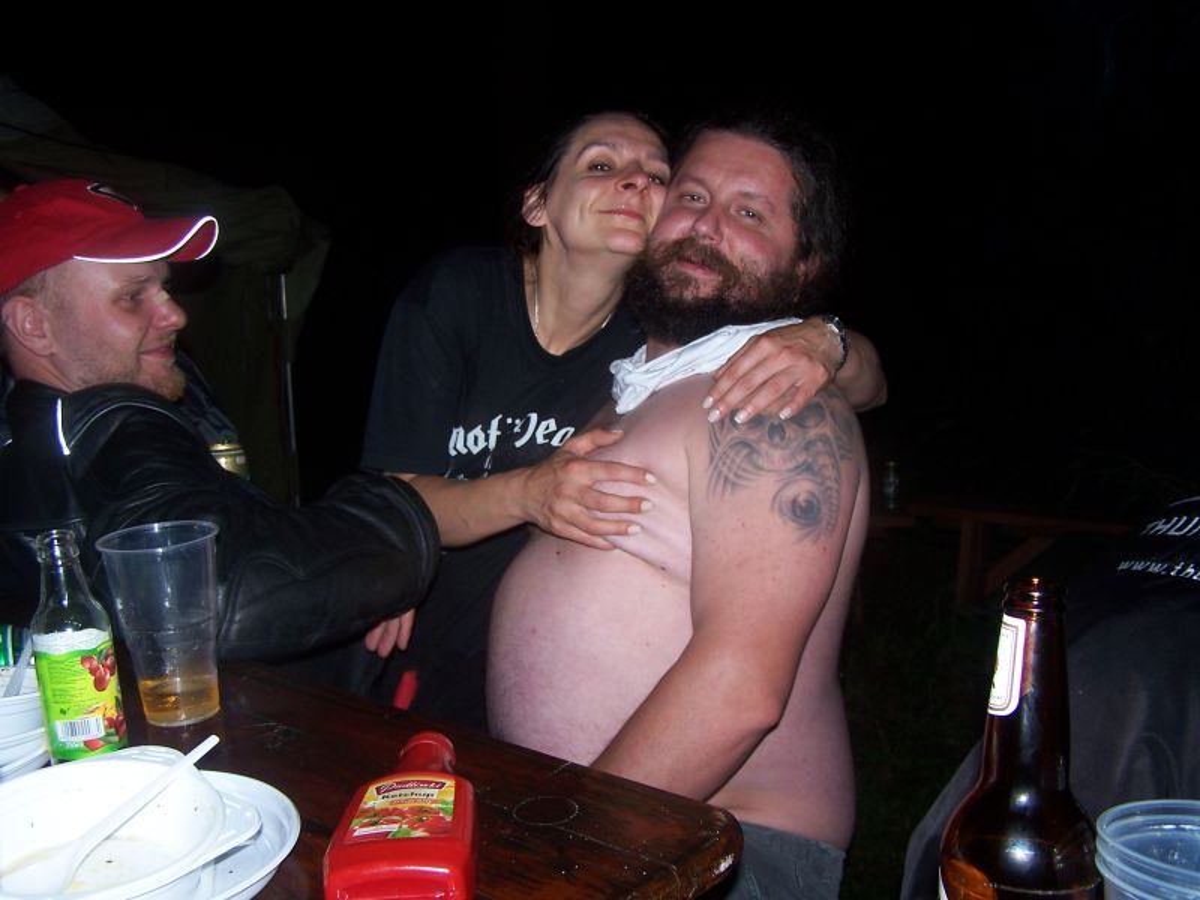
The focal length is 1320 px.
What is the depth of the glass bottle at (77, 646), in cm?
100.3
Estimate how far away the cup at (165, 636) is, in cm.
107.7
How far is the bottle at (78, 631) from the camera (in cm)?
100.3
